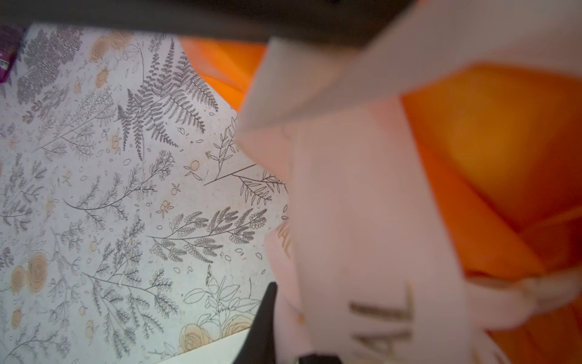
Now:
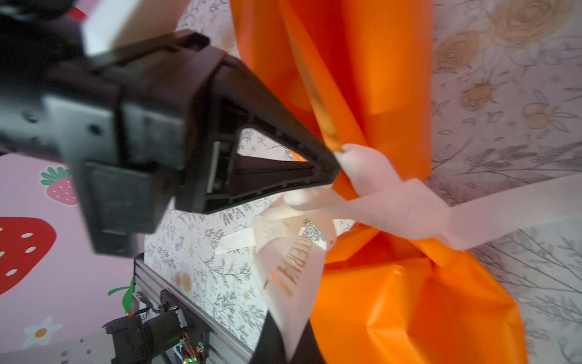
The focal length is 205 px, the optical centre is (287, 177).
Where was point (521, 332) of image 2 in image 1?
out of view
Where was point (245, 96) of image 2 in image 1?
moved
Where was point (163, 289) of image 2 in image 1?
out of view
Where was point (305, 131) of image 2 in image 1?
moved
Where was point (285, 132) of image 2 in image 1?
moved
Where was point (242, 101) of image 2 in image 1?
moved
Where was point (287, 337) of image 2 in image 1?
moved
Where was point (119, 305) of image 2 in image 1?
out of view
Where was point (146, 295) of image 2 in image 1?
out of view
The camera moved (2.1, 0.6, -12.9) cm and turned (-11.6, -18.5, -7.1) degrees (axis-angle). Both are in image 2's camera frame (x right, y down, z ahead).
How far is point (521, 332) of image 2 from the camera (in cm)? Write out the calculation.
Same point in image 1: out of view, so can't triangulate
Estimated depth ≈ 11.9 cm
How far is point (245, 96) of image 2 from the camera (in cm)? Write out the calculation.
Same point in image 1: it moved, so can't triangulate
Estimated depth ≈ 7.7 cm
